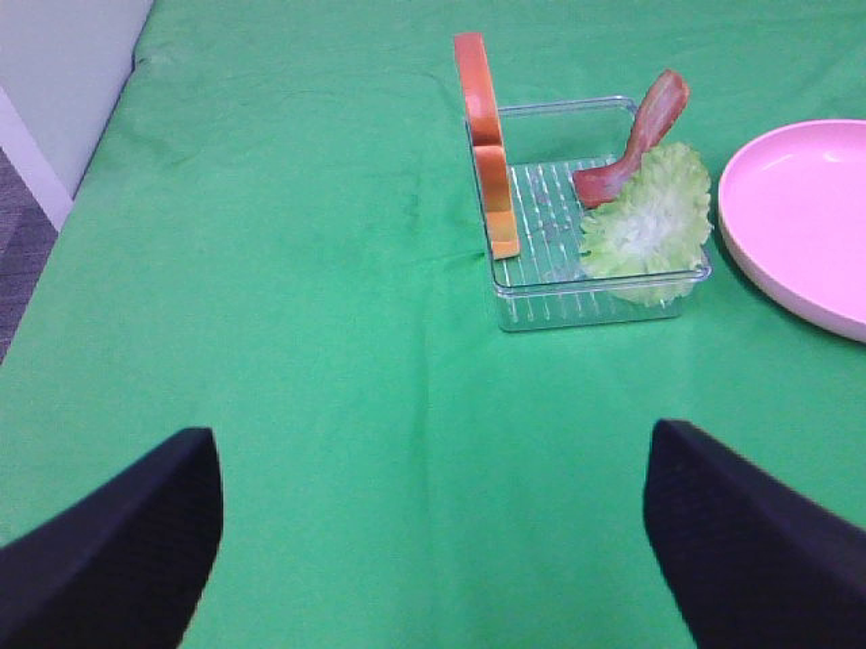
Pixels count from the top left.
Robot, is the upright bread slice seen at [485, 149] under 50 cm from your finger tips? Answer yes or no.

Yes

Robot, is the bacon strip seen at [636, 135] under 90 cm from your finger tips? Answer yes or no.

Yes

